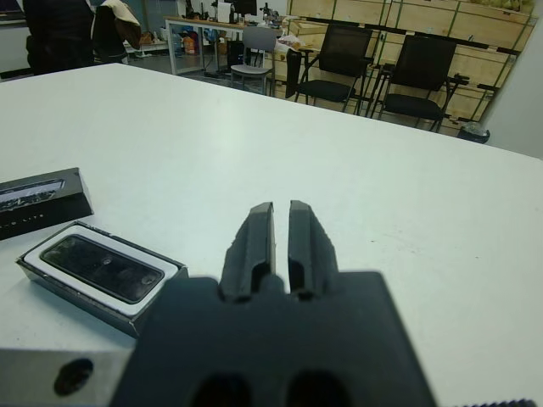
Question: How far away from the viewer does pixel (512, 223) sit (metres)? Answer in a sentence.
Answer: In camera coordinates, pixel (512, 223) has a depth of 0.297 metres.

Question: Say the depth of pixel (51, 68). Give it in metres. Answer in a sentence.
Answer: The estimated depth of pixel (51, 68) from the camera is 1.563 metres.

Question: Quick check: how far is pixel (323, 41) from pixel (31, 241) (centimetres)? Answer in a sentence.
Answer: The distance of pixel (323, 41) from pixel (31, 241) is about 274.9 centimetres.

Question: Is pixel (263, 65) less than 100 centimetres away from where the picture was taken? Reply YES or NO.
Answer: NO.

